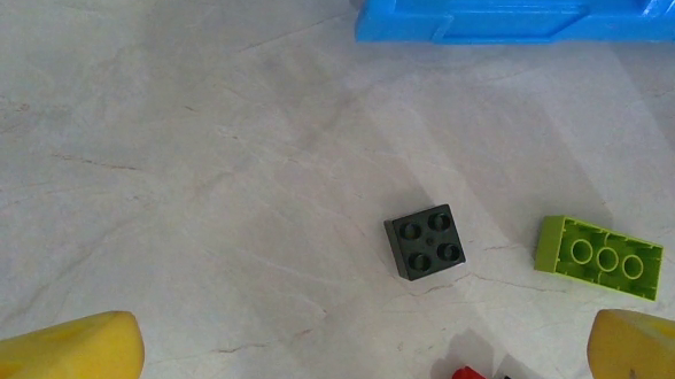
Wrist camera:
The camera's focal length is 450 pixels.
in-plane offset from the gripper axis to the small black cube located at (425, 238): 0.032 m to the right, 0.060 m down
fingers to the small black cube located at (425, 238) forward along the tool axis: 0.120 m
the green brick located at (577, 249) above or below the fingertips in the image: above
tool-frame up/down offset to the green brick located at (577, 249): 0.077 m down
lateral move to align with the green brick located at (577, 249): 0.119 m to the right
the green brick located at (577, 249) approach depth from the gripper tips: 0.133 m
